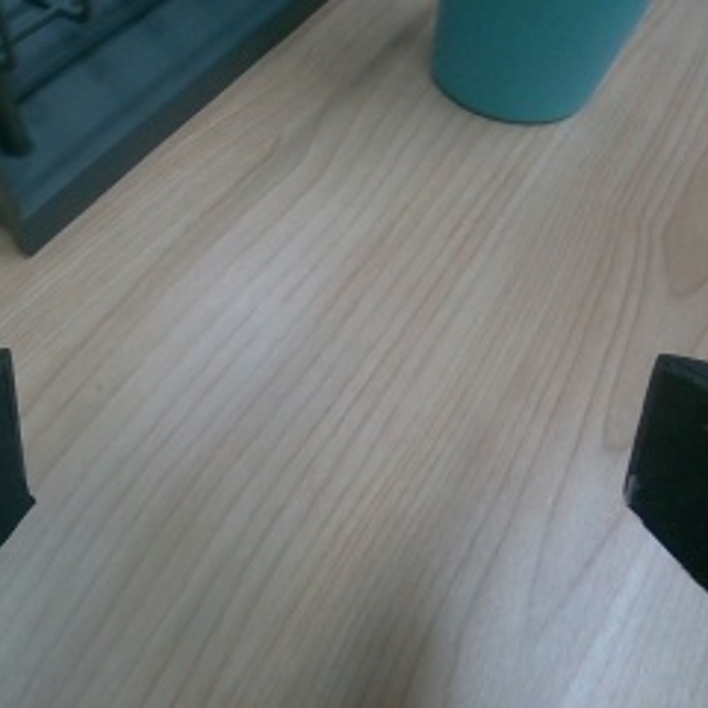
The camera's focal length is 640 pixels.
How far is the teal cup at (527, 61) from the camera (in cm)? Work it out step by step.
Actual size ≈ 5.7 cm
Edges: (432, 61), (612, 61)
Apparent size = 612 - 432 = 180 px
Depth = focal length × actual size / apparent size = 640 × 5.7 / 180 = 20.3 cm
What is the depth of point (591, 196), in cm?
20.2
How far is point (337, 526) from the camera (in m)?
0.14
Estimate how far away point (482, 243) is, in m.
0.19
